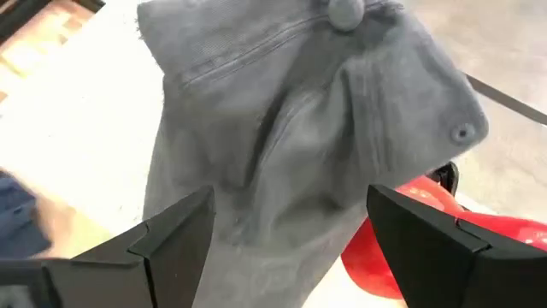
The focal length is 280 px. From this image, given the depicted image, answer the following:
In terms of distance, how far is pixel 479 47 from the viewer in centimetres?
149.6

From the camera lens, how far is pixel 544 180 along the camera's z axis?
127.4 cm

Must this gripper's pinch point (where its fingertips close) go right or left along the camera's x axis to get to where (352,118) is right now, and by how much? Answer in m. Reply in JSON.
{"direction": "right", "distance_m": 0.029}

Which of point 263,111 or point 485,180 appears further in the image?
point 485,180

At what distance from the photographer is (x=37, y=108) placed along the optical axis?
0.861 ft

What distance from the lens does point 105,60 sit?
28.3 centimetres

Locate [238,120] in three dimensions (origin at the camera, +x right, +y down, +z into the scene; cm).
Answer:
(-1.7, -1.7, 14.2)

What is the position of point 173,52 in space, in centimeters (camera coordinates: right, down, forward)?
(-4.8, -4.9, 13.6)

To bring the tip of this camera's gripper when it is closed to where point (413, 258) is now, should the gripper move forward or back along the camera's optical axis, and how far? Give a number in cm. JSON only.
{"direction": "back", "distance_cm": 2.9}

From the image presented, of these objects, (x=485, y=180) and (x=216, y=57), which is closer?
(x=216, y=57)

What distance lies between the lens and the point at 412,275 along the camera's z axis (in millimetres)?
81

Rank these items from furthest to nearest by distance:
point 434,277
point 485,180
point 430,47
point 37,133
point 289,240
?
point 485,180
point 37,133
point 289,240
point 430,47
point 434,277

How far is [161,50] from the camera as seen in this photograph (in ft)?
0.45

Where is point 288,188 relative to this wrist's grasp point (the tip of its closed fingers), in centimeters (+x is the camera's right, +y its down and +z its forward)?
(-0.2, -0.1, 3.4)

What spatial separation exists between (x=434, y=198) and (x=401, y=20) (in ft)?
0.52

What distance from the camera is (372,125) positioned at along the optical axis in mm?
133

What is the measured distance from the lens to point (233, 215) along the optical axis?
16.0 centimetres

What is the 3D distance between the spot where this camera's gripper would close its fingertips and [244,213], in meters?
0.05

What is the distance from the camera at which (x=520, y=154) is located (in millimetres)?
1304

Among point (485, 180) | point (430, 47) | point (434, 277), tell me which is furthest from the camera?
point (485, 180)

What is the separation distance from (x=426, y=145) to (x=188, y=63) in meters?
0.12

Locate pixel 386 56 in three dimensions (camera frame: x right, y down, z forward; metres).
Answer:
(0.053, -0.045, 0.127)

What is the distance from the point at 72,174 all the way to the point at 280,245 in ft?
0.69

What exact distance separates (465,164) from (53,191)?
1.48m

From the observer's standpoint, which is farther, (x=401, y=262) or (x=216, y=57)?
(x=216, y=57)

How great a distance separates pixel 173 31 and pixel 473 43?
1866 mm

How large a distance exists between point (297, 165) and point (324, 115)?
0.091 feet
